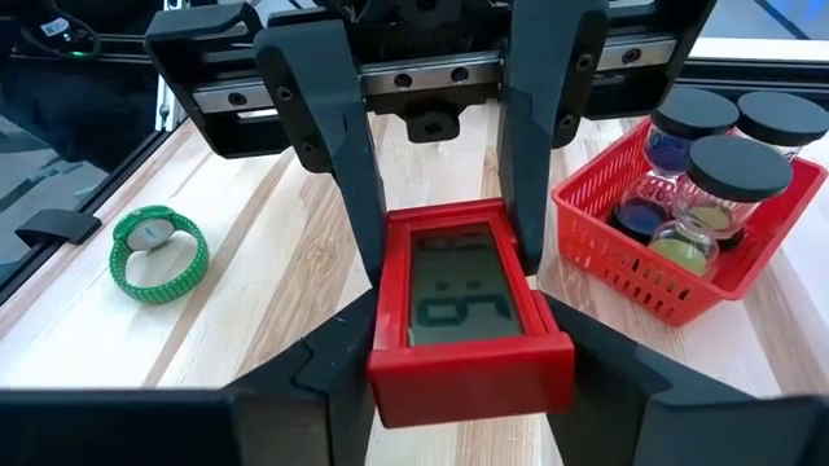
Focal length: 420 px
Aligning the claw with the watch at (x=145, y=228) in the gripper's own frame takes 205mm to the left and 45mm down.
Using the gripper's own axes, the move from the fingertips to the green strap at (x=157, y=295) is 182mm to the left, 80mm down and 151mm forward.
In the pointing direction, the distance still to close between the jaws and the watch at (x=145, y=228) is 188mm.
